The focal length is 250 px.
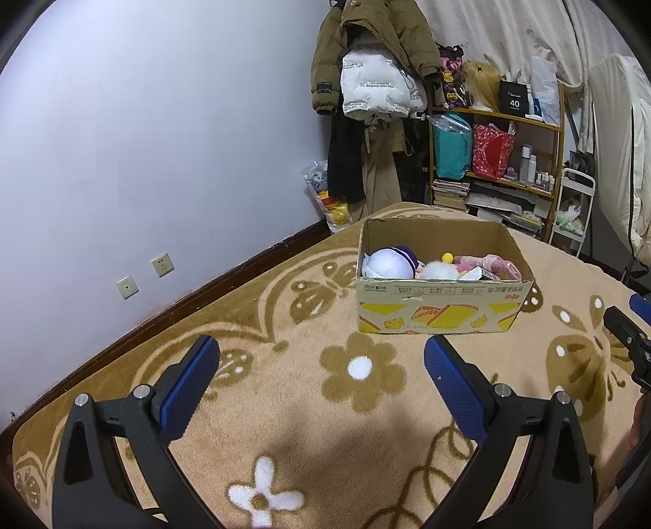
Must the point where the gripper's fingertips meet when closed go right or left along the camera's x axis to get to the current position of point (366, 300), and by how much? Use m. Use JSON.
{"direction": "right", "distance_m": 0.055}

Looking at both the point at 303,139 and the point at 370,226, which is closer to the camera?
the point at 370,226

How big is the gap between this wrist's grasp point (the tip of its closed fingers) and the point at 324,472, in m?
0.20

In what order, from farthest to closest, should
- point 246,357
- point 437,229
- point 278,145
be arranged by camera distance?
point 278,145
point 437,229
point 246,357

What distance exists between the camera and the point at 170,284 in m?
1.03

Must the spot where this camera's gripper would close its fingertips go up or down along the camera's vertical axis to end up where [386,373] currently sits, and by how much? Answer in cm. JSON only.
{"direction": "down", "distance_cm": 10.3}

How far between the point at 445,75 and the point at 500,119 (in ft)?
1.06

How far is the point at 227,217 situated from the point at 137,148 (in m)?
0.56

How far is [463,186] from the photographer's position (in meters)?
1.07

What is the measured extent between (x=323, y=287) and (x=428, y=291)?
0.723 feet

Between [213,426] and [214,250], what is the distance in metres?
1.02

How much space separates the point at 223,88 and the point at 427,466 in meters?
1.35

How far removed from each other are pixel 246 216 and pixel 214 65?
0.79 metres

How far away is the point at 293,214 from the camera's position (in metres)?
1.41

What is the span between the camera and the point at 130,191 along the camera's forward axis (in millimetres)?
777

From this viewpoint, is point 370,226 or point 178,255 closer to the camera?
point 370,226

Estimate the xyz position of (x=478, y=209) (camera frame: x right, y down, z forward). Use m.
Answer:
(0.803, -0.290, 1.090)

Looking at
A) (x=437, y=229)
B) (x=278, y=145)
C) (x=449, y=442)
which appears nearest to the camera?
(x=449, y=442)

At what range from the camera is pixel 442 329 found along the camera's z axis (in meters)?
0.32

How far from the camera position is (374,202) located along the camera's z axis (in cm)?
133.0

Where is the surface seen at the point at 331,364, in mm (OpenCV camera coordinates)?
(12, 131, 313)

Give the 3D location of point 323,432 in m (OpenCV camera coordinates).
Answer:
(0.001, 0.189, 0.239)

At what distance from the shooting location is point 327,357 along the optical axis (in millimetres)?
324

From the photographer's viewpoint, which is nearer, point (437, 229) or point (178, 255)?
point (437, 229)

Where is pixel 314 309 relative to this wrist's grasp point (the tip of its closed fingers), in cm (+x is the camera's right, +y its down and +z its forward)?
(-1.3, 3.8, 28.5)

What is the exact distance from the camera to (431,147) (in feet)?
3.47

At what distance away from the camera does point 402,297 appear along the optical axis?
0.29 metres
